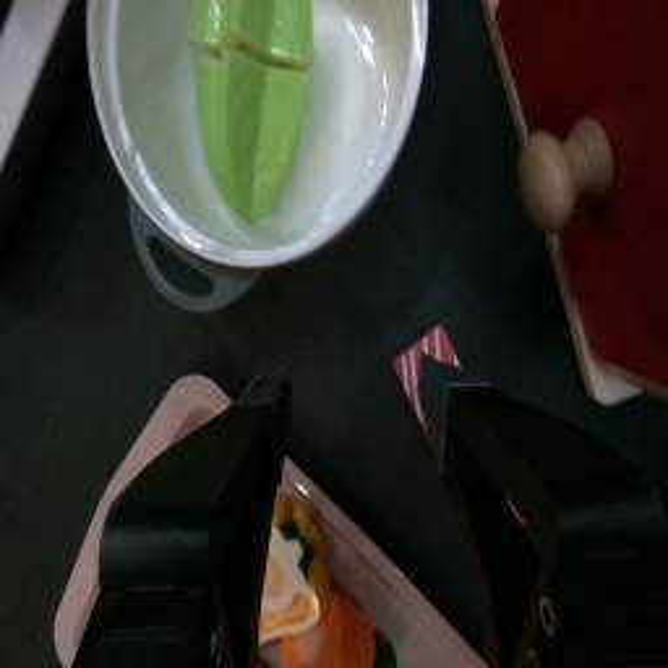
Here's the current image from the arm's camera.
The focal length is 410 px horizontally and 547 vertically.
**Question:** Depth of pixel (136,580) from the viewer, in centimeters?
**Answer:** Around 6.9 centimeters

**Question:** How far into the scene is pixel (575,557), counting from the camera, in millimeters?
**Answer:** Around 71 millimeters

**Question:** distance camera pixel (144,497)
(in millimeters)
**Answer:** Around 75 millimeters

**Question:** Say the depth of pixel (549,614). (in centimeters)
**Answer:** Around 7.4 centimeters

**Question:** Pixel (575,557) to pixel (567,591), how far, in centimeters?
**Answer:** Around 0.5 centimeters

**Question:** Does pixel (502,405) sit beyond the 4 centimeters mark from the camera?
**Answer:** Yep

